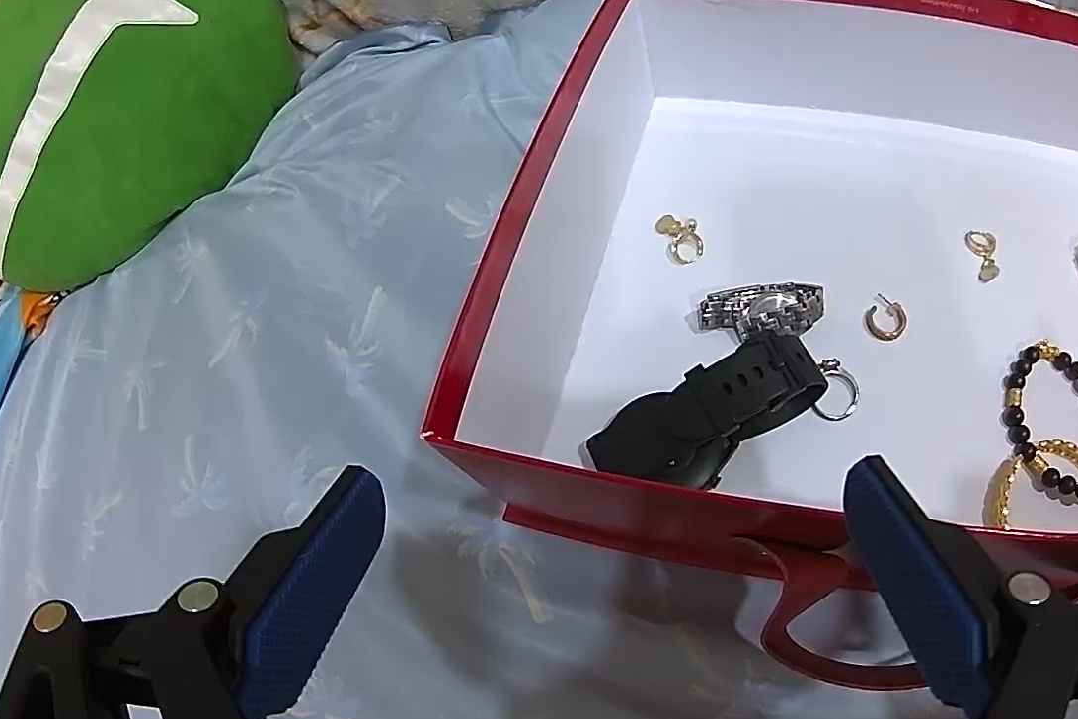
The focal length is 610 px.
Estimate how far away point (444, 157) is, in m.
0.343
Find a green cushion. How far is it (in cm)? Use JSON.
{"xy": [167, 108], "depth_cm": 35.8}
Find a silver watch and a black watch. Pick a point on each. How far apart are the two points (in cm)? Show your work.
Silver watch: pixel (787, 308), depth ≈ 24.2 cm
Black watch: pixel (671, 438), depth ≈ 21.0 cm
Offset in the image plane ≈ 6.8 cm
Depth offset = 24.2 - 21.0 = 3.2 cm
Straight-line distance = sqrt(offset in the image plane^2 + depth offset^2) = sqrt(6.8^2 + 3.2^2) = 7.5 cm
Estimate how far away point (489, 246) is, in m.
0.185
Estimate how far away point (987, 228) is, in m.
0.258
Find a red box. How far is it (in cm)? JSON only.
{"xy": [836, 125], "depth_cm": 30.6}
